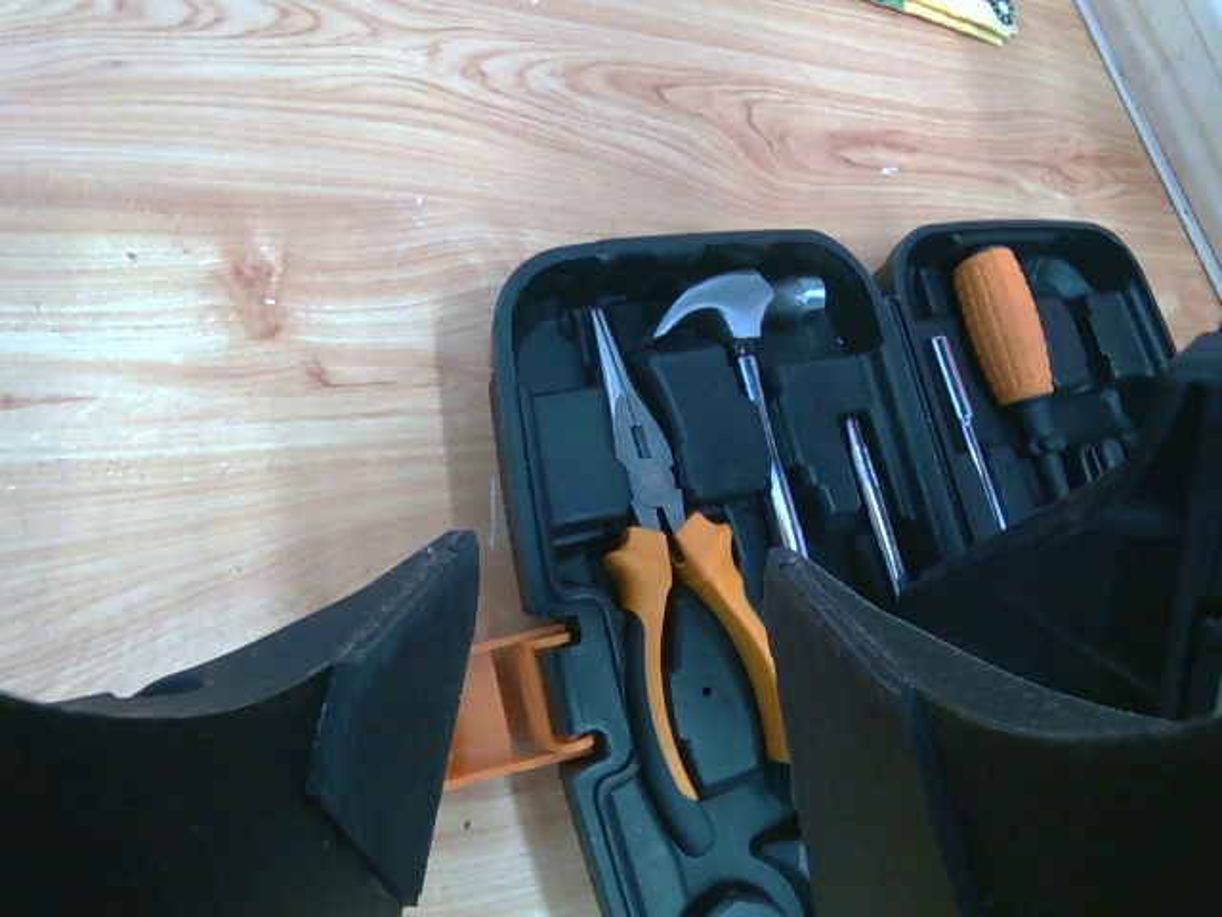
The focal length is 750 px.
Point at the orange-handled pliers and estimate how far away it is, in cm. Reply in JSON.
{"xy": [638, 564], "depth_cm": 21.7}
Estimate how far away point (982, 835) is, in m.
0.06
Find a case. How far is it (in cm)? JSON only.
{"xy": [722, 854], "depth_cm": 21.9}
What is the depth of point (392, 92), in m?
0.25
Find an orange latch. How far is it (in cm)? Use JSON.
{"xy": [503, 730], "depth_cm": 21.2}
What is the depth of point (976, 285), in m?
0.30
